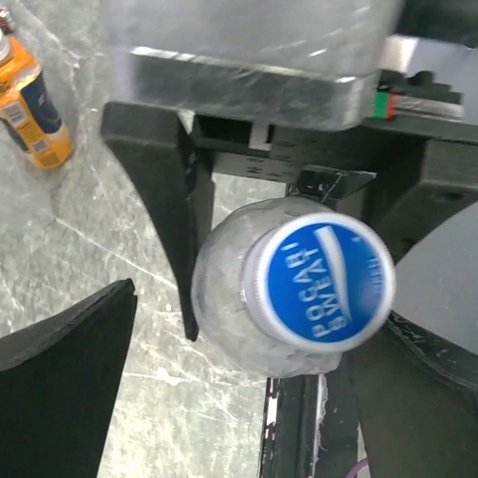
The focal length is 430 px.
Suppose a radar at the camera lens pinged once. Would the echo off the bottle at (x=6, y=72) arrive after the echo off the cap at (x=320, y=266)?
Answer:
yes
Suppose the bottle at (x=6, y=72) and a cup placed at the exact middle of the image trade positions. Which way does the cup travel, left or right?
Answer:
left
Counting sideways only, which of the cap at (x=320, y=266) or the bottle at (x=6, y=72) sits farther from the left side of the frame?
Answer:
the cap
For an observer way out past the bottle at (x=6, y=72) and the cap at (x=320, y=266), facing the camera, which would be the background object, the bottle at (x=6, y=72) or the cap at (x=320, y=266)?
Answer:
the cap
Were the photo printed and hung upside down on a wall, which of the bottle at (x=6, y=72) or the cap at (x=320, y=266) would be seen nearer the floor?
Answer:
the bottle
